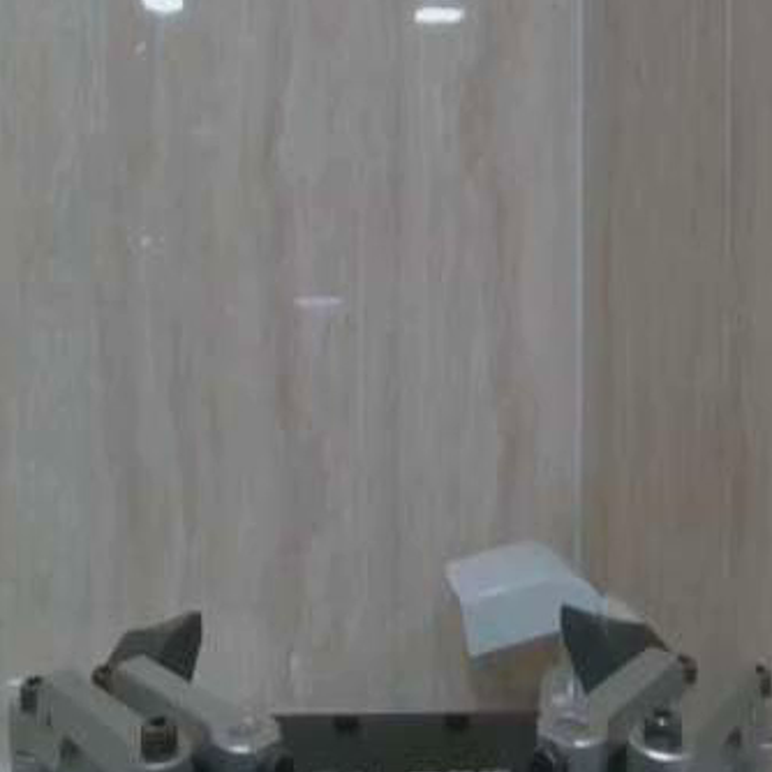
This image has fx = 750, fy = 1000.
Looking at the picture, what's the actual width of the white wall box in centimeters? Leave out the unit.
9.9
